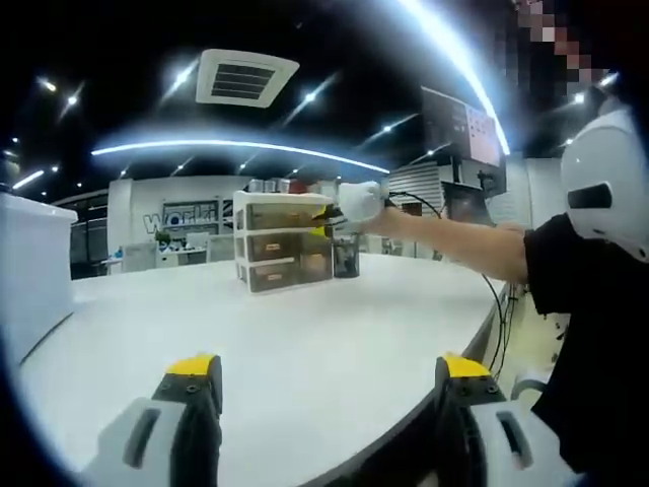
**Question:** Depth-wise, which is further back, the point at (176,171) or the point at (394,410)?
**Answer:** point at (176,171)

**Question:** Depth-wise, which is further back, the point at (280,332) or the point at (351,366)?
**Answer:** point at (280,332)

**Question:** Depth-wise, which is further back, the point at (207,293) or the point at (216,392)?
**Answer:** point at (207,293)

**Question:** depth from camera for the point at (215,300)
[centimeters] Just the number.
**Answer:** 42

**Question:** distance the point at (215,300) and the point at (351,366)
[centimeters] Just the number.
**Answer:** 35

**Question:** How far are the point at (176,171) and the point at (207,293) from each other in centimeters? Just the number.
**Answer:** 511

